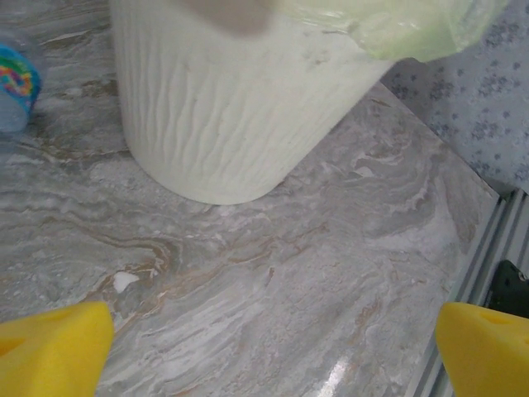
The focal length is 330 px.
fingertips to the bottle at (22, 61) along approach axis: 0.260 m
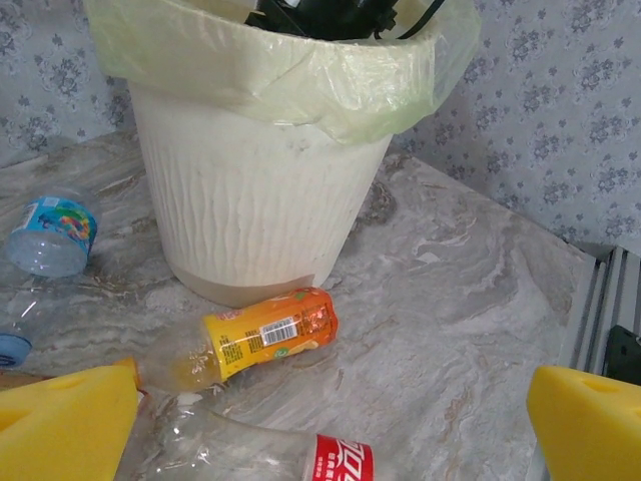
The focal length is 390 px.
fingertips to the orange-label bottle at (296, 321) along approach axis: 0.235 m
